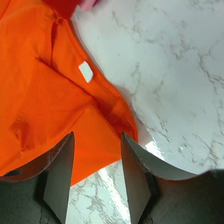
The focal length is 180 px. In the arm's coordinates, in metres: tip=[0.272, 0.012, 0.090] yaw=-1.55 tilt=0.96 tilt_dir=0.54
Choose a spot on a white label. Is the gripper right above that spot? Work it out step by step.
White label: pixel (85, 71)
Spot straight below the gripper: (134, 126)
Offset right in the image ≈ -0.066 m
Offset up in the image ≈ 0.066 m
Image right, in the arm's axes = (cos(yaw), sin(yaw)) = (cos(-1.55), sin(-1.55)) = (0.021, -1.000)
Image up, in the arm's axes = (-sin(yaw), cos(yaw)) = (1.000, 0.021)
Move = offset right × image right + offset up × image up = -0.066 × (0.021, -1.000) + 0.066 × (1.000, 0.021) = (0.065, 0.067) m
New position = tip + move = (0.272, 0.012) + (0.065, 0.067) = (0.337, 0.079) m
Distance to move = √(0.065² + 0.067²) = 0.093 m
Lined up (within 0.02 m)? 0.093 ≥ 0.02, so no
